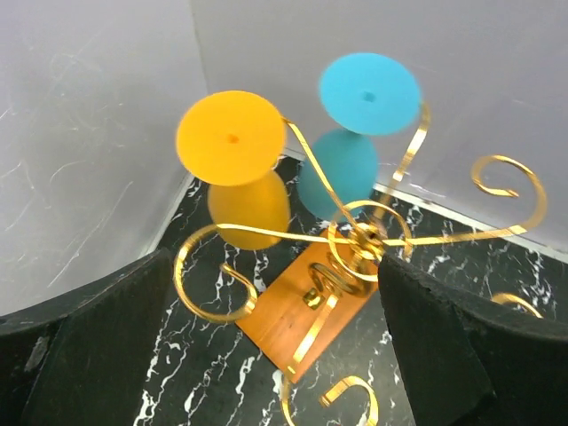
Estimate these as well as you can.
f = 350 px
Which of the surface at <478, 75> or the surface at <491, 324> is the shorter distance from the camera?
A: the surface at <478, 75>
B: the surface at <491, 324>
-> B
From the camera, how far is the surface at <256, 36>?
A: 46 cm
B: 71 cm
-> A
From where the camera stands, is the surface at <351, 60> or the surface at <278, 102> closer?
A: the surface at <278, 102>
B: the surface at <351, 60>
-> B
